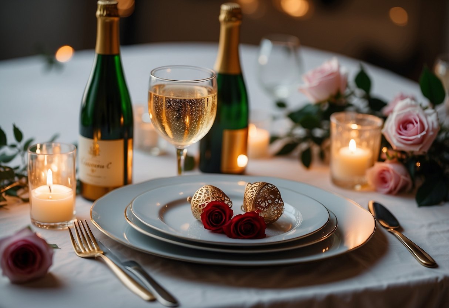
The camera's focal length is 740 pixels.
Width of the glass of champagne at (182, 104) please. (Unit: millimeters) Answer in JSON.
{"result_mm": 92}
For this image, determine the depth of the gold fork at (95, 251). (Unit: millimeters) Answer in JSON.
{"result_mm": 879}
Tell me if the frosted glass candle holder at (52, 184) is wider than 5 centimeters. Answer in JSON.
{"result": true}
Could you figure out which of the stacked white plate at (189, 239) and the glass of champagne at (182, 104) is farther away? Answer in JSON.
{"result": "glass of champagne"}
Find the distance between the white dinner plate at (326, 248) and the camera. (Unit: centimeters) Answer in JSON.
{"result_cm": 88.6}
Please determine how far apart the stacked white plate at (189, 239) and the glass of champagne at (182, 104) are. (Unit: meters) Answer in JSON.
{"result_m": 0.217}
